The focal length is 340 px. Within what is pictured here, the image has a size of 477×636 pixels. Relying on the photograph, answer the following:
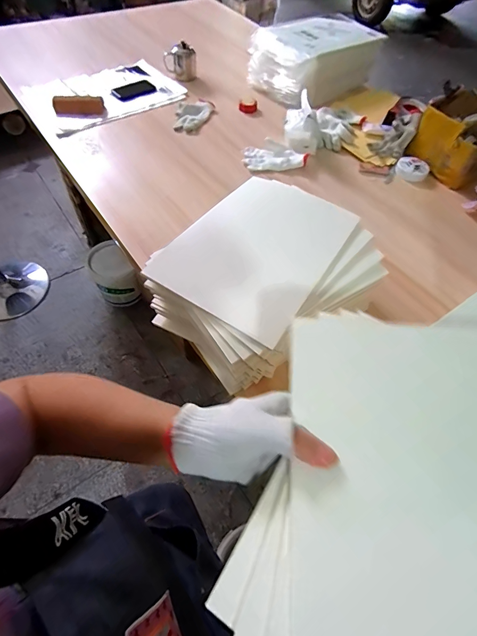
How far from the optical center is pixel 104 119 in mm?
1265

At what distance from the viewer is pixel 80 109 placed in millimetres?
1277

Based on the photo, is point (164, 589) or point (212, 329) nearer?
point (164, 589)

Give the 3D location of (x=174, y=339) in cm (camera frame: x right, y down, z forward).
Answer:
(-34.2, 11.5, 182.4)

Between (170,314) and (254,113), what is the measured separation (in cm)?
109.6

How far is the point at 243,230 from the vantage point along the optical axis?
2.497 feet

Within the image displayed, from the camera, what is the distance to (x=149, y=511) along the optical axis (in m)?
0.551

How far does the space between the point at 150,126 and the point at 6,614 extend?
139.3 centimetres

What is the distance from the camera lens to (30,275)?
7.151ft

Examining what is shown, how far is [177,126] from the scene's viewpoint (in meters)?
1.260

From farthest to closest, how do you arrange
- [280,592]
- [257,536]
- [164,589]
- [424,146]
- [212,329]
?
[424,146], [212,329], [164,589], [257,536], [280,592]

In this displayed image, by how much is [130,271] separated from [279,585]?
170.4 cm

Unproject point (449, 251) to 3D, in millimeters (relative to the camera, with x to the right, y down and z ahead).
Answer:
(686, -216, 1114)

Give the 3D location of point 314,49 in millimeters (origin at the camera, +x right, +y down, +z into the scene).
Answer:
(309, -1086, 1385)

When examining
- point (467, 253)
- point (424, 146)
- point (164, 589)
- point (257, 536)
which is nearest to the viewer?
point (257, 536)

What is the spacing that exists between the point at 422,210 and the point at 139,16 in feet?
6.529

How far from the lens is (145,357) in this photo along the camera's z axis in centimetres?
186.1

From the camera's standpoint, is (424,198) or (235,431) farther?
(424,198)

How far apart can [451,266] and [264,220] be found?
2.359ft

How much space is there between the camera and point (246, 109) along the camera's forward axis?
1382 millimetres

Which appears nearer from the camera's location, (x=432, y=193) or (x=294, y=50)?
(x=432, y=193)

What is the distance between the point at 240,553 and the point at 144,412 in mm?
136

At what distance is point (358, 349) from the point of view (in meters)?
0.334
